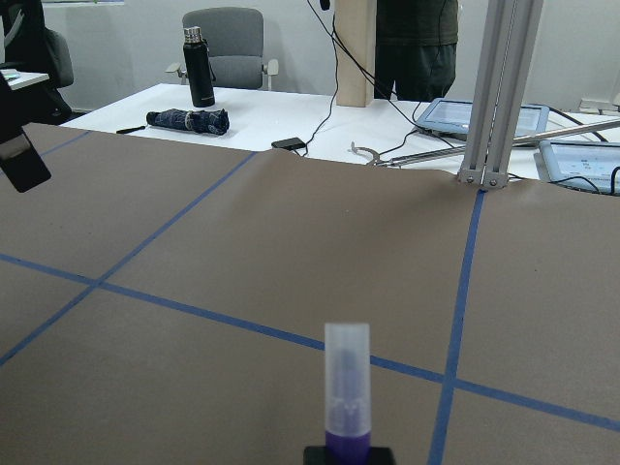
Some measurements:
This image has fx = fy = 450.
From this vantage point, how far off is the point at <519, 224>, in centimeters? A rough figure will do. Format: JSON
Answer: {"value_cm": 59}
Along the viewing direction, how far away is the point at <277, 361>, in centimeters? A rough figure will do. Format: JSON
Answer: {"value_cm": 42}
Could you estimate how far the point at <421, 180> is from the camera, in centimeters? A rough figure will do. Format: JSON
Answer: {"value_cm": 70}
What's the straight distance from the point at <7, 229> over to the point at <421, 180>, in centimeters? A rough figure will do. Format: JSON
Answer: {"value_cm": 62}
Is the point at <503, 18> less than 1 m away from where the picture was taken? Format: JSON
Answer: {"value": true}
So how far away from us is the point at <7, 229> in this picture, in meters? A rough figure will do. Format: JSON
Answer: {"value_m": 0.64}
